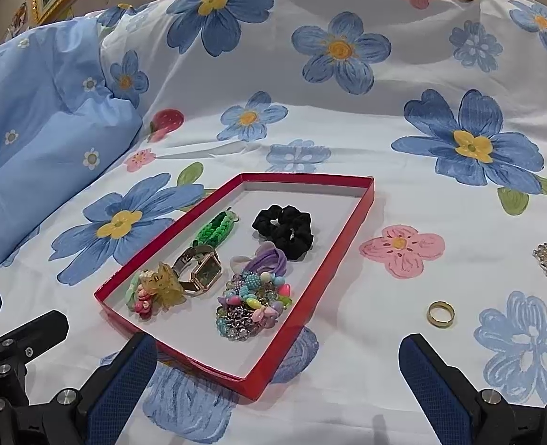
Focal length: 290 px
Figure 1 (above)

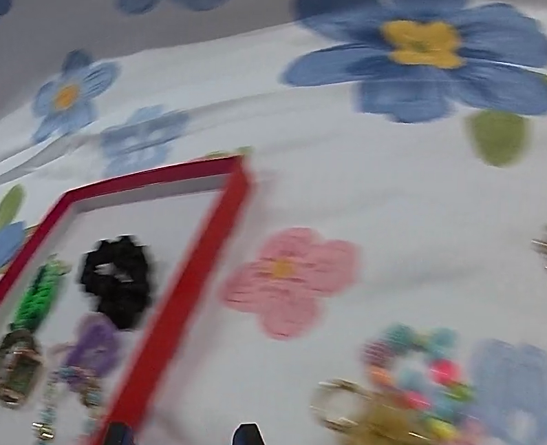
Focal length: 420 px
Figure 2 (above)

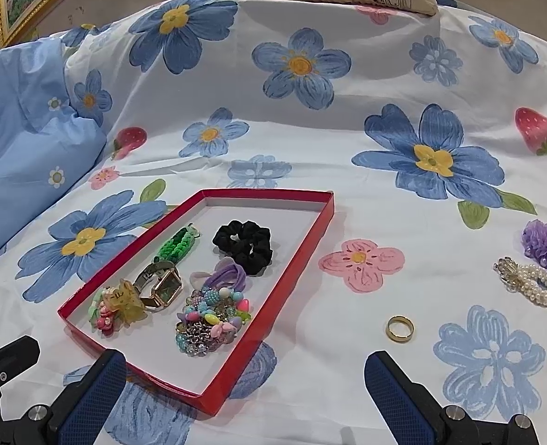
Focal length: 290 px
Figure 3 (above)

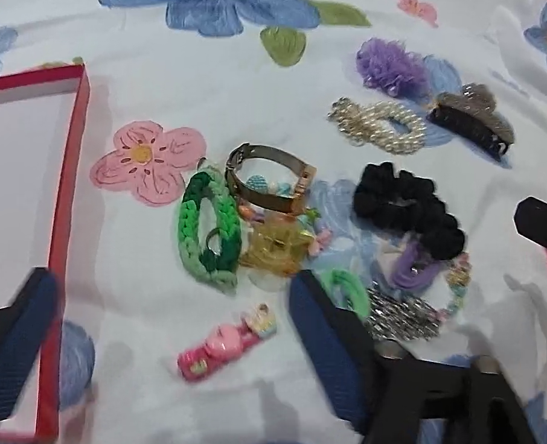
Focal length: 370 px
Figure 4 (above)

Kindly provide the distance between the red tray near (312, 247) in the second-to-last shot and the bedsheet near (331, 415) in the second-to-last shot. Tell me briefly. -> About 17.3 centimeters, straight-line.
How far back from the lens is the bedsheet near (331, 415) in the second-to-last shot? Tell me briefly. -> Approximately 14.3 centimeters.
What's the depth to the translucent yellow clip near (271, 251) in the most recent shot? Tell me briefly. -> Close to 21.1 centimeters.
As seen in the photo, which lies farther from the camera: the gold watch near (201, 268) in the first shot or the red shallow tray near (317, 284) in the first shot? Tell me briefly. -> That's the gold watch.
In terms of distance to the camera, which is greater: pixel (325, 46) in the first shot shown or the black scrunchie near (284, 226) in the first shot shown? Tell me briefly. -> Pixel (325, 46) in the first shot shown is the farther one.
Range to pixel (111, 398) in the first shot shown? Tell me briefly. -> Roughly 6.6 centimeters.
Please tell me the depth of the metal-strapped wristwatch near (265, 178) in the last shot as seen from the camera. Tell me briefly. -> Estimated at 25.6 centimeters.
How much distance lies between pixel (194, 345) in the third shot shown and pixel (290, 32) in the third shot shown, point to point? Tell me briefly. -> roughly 54.5 centimeters
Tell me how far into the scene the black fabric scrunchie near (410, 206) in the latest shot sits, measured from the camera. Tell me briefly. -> Maybe 24.4 centimeters.
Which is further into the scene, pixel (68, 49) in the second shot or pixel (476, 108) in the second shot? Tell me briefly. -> Pixel (68, 49) in the second shot is farther.
